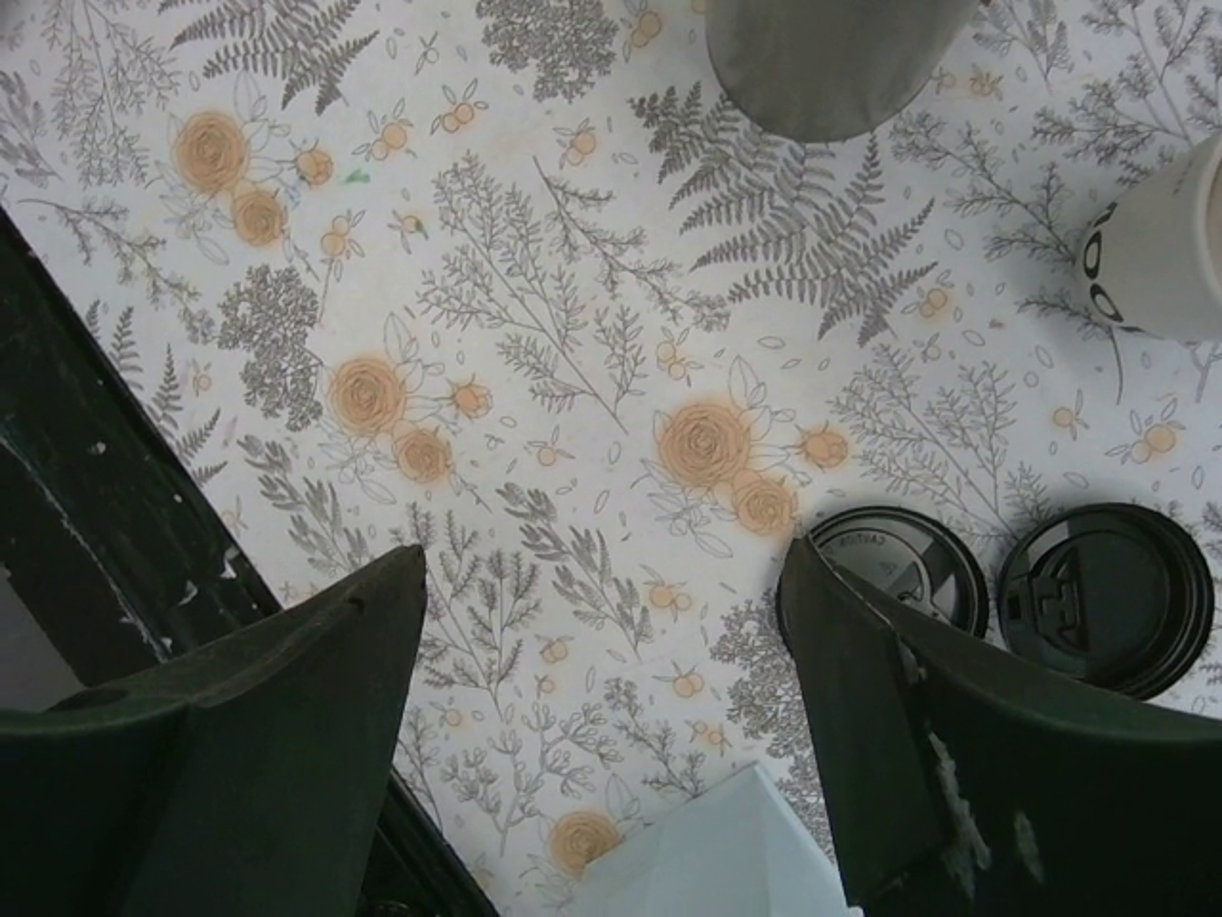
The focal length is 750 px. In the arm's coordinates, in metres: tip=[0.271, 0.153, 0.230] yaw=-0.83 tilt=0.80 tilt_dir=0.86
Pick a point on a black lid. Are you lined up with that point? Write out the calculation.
Black lid: pixel (898, 549)
Where the gripper would land if lowered vertically: (668, 471)
Gap right in the image ≈ 0.108 m
Gap up in the image ≈ -0.036 m
Image right, in the arm's axes = (cos(yaw), sin(yaw)) = (cos(-0.83), sin(-0.83)) = (0.675, -0.738)
Image up, in the arm's axes = (-sin(yaw), cos(yaw)) = (0.738, 0.675)
Move = gap right × image right + gap up × image up = 0.108 × (0.675, -0.738) + (-0.036) × (0.738, 0.675) = (0.046, -0.104) m
Goal = tip + move = (0.271, 0.153) + (0.046, -0.104) = (0.317, 0.049) m
Length of the move = √(0.046² + (-0.104)²) = 0.114 m
Lined up (within 0.02 m)? 0.114 ≥ 0.02, so no
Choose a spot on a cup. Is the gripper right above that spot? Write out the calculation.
Cup: pixel (1152, 249)
Where the gripper would land if lowered vertically: (668, 471)
Gap right in the image ≈ 0.173 m
Gap up in the image ≈ 0.086 m
Image right, in the arm's axes = (cos(yaw), sin(yaw)) = (cos(-0.83), sin(-0.83)) = (0.675, -0.738)
Image up, in the arm's axes = (-sin(yaw), cos(yaw)) = (0.738, 0.675)
Move = gap right × image right + gap up × image up = 0.173 × (0.675, -0.738) + 0.086 × (0.738, 0.675) = (0.180, -0.070) m
Goal = tip + move = (0.271, 0.153) + (0.180, -0.070) = (0.451, 0.083) m
Length of the move = √(0.180² + (-0.070)²) = 0.193 m
Lined up (within 0.02 m)? 0.193 ≥ 0.02, so no
